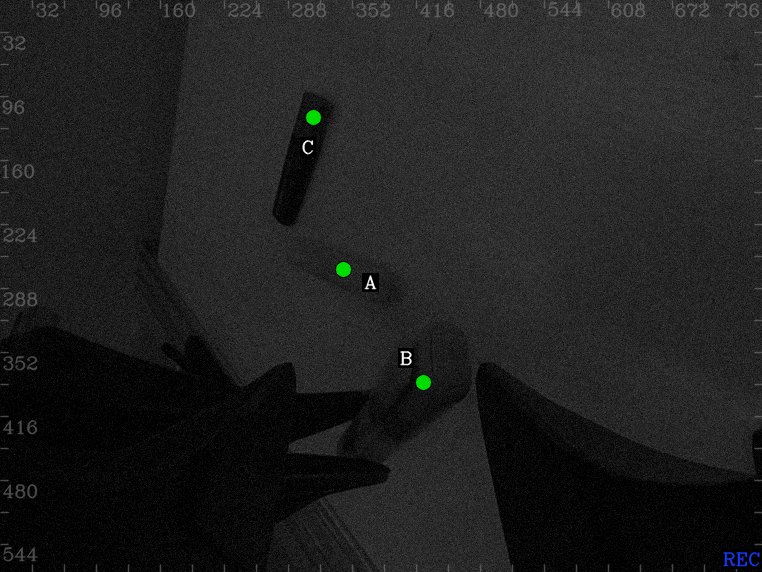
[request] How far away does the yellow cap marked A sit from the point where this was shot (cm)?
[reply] 32.6cm
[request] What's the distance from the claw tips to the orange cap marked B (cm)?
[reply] 3.1cm
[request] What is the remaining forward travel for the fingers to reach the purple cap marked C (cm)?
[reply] 23.4cm
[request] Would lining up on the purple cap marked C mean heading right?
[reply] no
